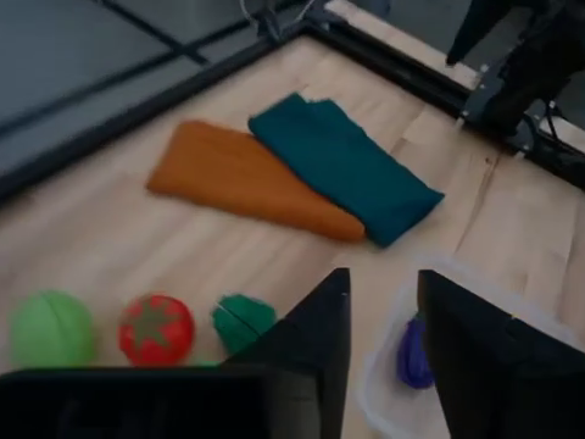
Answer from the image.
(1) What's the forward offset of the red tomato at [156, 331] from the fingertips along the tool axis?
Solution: 14.8 cm
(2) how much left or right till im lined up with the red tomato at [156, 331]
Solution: left 15.4 cm
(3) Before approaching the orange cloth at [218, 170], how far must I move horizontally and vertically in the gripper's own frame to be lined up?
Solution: left 15.8 cm, down 4.0 cm
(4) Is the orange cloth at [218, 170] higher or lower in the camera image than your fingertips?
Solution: higher
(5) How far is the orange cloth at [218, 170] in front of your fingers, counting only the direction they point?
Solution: 33.8 cm
